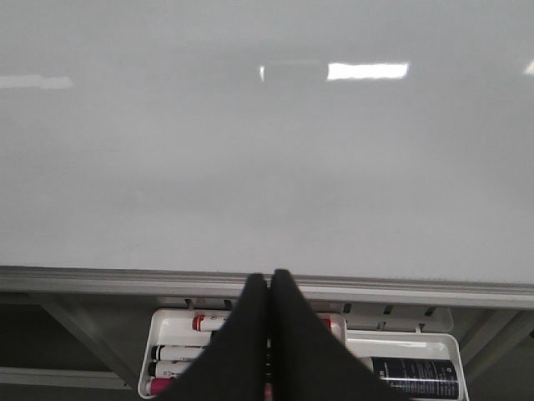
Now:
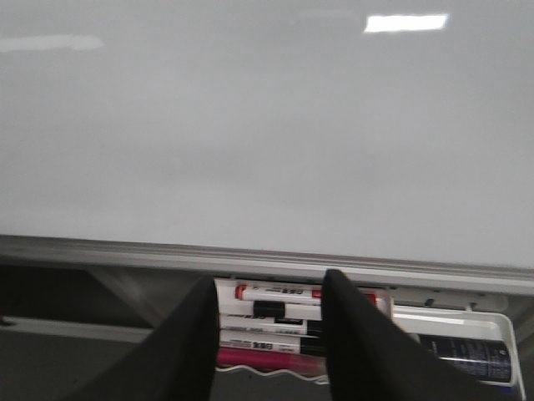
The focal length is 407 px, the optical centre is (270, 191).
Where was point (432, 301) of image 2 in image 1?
[384, 323]
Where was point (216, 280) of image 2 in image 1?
[174, 311]
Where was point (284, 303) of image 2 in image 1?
hidden
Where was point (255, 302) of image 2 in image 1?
[213, 331]
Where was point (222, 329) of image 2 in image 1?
[177, 361]
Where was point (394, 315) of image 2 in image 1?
[347, 340]
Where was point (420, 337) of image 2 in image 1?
[372, 358]
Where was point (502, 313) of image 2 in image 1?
[449, 333]
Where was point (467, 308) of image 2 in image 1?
[417, 330]
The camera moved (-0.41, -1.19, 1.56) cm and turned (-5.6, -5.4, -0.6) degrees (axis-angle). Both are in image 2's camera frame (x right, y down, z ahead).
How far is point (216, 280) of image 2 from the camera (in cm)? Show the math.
Match in image 1: (174, 311)
Lens distortion: small
Without the rotation = (174, 311) rotated by (5.6, 5.4, 0.6) degrees = (214, 266)
Shift in y = 266 - 280 = -14 px
Pixels from centre = 266 - 191 = 75 px
Depth = (focal length * move down - pixels from centre * move ahead) / shift = (407 * (-1.19) - 75 * 1.56) / (-14) = (-484.33 - 117) / (-14) = -601.33 / (-14) = 43.0 cm
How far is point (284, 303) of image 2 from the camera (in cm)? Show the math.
Match in image 1: hidden, so can't triangulate
Depth by eye: about 41.6 cm
